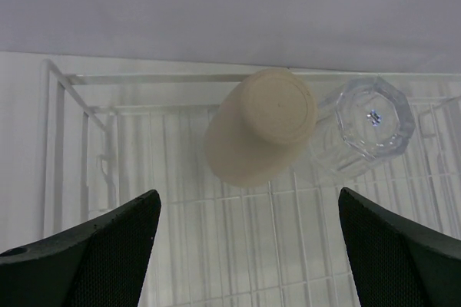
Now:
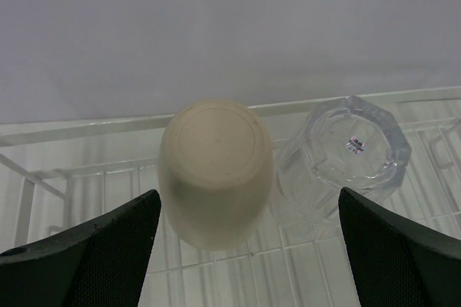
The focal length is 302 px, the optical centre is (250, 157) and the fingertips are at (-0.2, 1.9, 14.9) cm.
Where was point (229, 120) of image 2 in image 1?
[289, 89]
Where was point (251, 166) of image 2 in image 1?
[304, 128]
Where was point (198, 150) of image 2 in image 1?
[266, 110]
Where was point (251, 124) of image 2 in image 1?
[305, 95]
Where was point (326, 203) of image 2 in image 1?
[343, 160]
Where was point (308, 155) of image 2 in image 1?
[339, 121]
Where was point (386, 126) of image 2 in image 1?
[398, 103]
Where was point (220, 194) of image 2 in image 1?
[279, 148]
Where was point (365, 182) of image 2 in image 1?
[375, 147]
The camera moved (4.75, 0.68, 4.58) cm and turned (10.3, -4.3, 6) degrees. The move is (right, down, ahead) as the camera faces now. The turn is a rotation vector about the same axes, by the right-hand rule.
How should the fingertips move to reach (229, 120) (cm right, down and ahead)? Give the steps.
Same point in image 1: (289, 89)
Lens distortion: small
With the camera's turn undone = (289, 89) rotated by (-10.3, 4.3, -6) degrees = (307, 139)
Shift in x = 307 - 229 = 78 px
Pixels from centre = 307 - 250 = 57 px
Depth = (focal length * move right - pixels from centre * move ahead) / shift = (302 * 4.75 - 57 * 4.58) / 78 = (1434.5 - 261.06) / 78 = 1173.44 / 78 = 15.0 cm
Right of the camera = (x - centre x) * depth / focal length = (229 - 250) * 15.0 / 302 = -1.0 cm
Down from the camera = (y - centre y) * depth / focal length = (120 - 157) * 15.0 / 302 = -1.8 cm
From the fingertips = (right, down, depth) - fingertips = (-1.0, -1.8, 15.0) - (-0.2, 1.9, 14.9) = (-0.8, -3.7, 0.1) cm
If I closed now, would that point be between the fingertips? no
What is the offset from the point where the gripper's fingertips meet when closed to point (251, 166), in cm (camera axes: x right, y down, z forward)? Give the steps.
Same point in image 1: (304, 128)
Lens distortion: small
With the camera's turn undone = (304, 128) rotated by (-10.3, 4.3, -6) degrees = (327, 176)
Shift in x = 327 - 251 = 76 px
Pixels from centre = 327 - 250 = 77 px
Depth = (focal length * move right - pixels from centre * move ahead) / shift = (302 * 4.75 - 77 * 4.58) / 76 = (1434.5 - 352.66) / 76 = 1081.84 / 76 = 14.2 cm
Right of the camera = (x - centre x) * depth / focal length = (251 - 250) * 14.2 / 302 = 0.0 cm
Down from the camera = (y - centre y) * depth / focal length = (166 - 157) * 14.2 / 302 = 0.4 cm
From the fingertips = (right, down, depth) - fingertips = (0.0, 0.4, 14.2) - (-0.2, 1.9, 14.9) = (0.2, -1.5, -0.7) cm
If I closed now, would that point be between the fingertips? maybe
